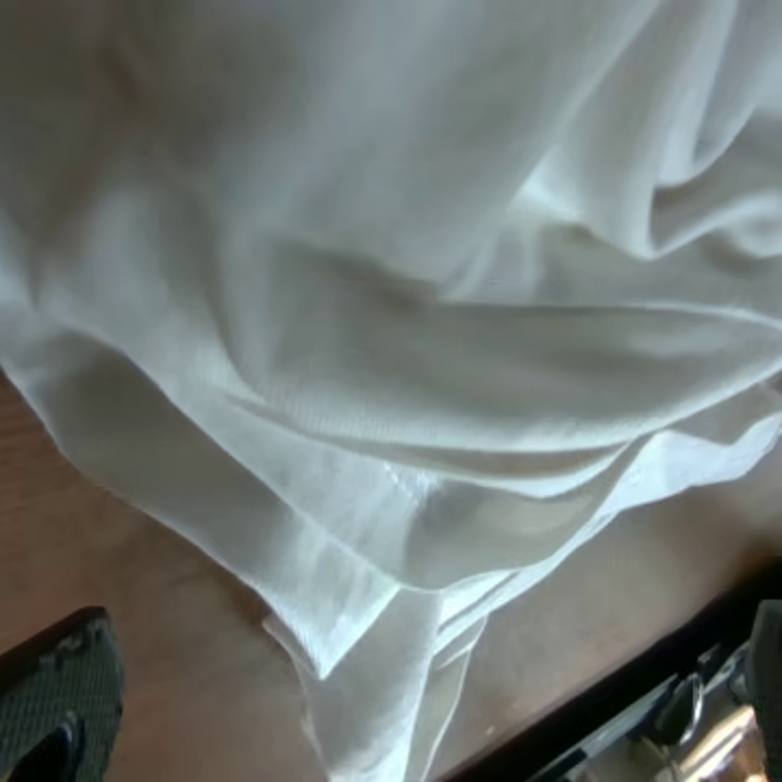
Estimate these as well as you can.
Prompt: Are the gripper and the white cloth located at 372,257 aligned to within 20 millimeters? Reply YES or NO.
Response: NO.

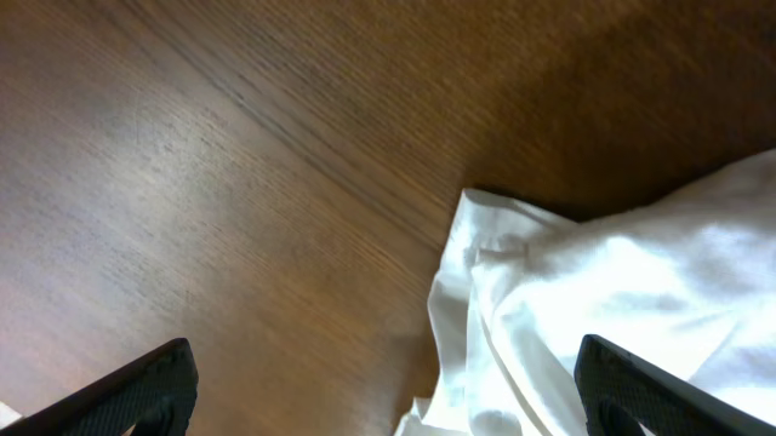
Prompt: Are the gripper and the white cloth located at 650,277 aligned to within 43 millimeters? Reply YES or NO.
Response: NO.

